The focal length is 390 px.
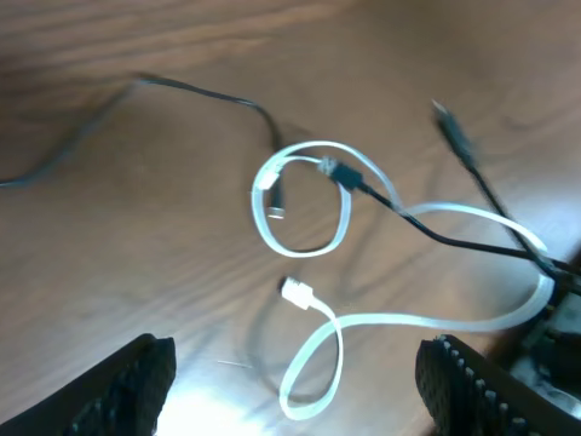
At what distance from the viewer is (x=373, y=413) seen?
1.102 ft

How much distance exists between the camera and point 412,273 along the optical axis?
1.232 feet

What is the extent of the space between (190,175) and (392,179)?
0.637 ft

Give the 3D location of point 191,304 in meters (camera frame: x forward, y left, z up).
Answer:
(0.289, 0.072, -0.063)

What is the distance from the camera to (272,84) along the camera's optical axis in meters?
0.344

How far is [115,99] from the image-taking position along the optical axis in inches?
11.34

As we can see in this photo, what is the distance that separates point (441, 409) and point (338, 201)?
272 mm

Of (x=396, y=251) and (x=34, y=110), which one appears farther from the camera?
(x=396, y=251)

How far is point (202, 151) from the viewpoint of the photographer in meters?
0.309

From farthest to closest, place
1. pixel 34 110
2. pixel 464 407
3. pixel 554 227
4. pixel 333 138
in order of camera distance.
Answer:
pixel 554 227, pixel 333 138, pixel 34 110, pixel 464 407

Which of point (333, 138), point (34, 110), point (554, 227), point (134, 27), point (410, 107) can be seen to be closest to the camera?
point (34, 110)

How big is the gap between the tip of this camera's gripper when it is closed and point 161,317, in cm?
20.9

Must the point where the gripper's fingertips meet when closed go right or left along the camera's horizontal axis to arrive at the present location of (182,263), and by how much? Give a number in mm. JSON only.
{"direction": "left", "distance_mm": 80}

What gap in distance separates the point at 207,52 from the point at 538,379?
44.1 centimetres

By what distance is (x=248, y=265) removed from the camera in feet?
1.019

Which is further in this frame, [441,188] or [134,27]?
[441,188]

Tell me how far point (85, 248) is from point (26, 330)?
0.059m

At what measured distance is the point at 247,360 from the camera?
0.981 ft

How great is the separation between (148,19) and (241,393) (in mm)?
295

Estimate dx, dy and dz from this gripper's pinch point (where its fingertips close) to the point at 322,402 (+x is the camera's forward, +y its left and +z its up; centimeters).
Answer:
(22.4, -2.5, -11.7)

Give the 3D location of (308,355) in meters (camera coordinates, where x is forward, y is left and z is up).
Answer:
(0.319, -0.014, -0.112)

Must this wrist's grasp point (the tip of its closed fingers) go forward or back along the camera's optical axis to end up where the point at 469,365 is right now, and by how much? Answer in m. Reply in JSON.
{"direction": "back", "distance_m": 0.019}

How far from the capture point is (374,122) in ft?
1.262

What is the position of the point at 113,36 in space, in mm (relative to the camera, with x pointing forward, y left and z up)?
(294, 132, 135)

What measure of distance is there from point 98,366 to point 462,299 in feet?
1.281

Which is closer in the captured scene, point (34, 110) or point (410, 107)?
point (34, 110)

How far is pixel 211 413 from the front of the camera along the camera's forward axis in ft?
0.928
